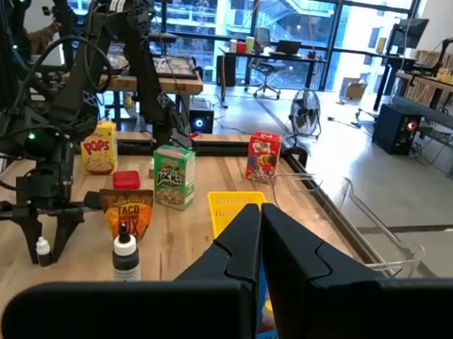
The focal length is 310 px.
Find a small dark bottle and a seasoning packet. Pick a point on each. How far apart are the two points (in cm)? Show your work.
Small dark bottle: at (126, 263), depth ≈ 39.9 cm
Seasoning packet: at (126, 203), depth ≈ 48.6 cm
Difference in the image plane ≈ 7.4 cm
Depth difference = 48.6 - 39.9 = 8.7 cm
Total distance = √(difference in the image plane² + depth difference²) = √(7.4² + 8.7²) = 11.4 cm
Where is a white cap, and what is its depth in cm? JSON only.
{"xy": [42, 246], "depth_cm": 46.2}
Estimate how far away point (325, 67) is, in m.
4.55
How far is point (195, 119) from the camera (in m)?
2.52
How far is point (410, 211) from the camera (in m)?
2.29
